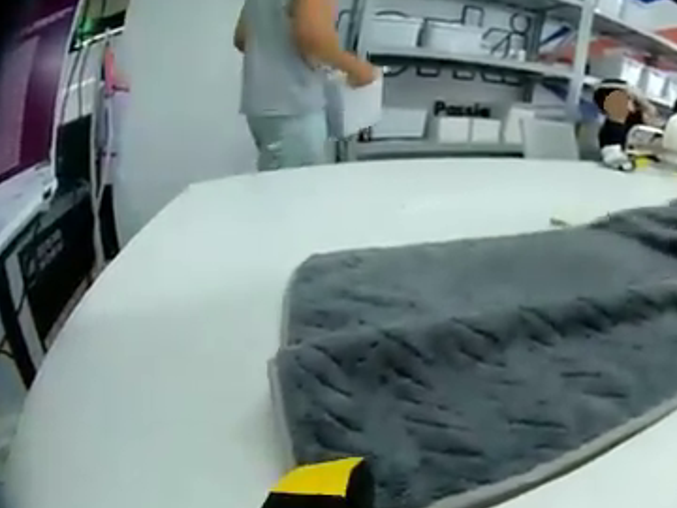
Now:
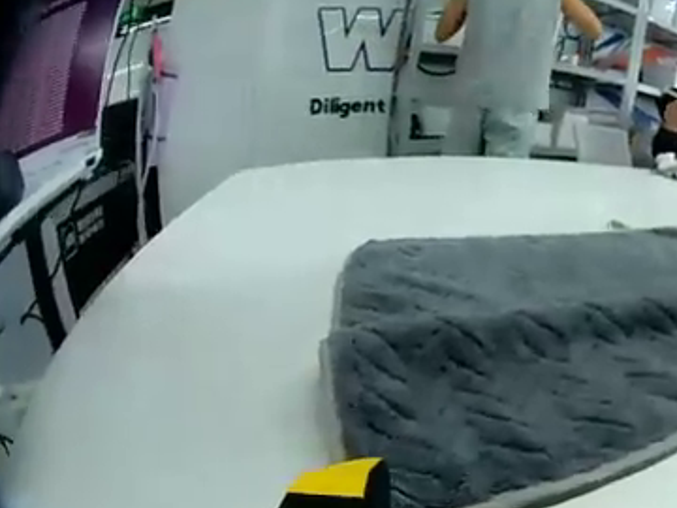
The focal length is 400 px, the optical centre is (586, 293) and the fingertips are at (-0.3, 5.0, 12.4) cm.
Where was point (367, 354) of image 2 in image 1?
[312, 370]
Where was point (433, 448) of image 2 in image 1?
[378, 458]
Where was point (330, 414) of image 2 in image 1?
[281, 431]
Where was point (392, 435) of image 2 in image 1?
[339, 448]
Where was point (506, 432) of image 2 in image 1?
[445, 438]
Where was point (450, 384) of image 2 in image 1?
[392, 395]
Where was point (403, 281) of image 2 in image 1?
[346, 295]
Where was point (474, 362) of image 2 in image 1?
[414, 371]
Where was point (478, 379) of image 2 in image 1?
[418, 388]
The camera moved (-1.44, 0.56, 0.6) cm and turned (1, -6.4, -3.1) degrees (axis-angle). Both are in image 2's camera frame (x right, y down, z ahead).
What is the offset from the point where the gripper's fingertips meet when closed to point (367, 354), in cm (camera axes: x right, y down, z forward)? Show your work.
Same point in image 1: (312, 370)
Lens distortion: too large to triangulate
Depth by eye ≈ 17.6 cm
Right of the camera ≈ -10.9 cm
Down from the camera ≈ 3.1 cm
From the fingertips = (right, down, depth) − fingertips = (-10.9, 3.1, 17.6) − (-0.3, 5.0, 12.4) = (-10.6, -1.9, 5.2) cm
Between the fingers? no
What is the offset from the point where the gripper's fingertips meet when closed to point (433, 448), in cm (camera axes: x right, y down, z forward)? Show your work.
Same point in image 1: (378, 458)
Lens distortion: too large to triangulate
Depth by eye ≈ 14.9 cm
Right of the camera ≈ -6.4 cm
Down from the camera ≈ 6.5 cm
From the fingertips = (right, down, depth) − fingertips = (-6.4, 6.5, 14.9) − (-0.3, 5.0, 12.4) = (-6.1, 1.5, 2.5) cm
Between the fingers? no
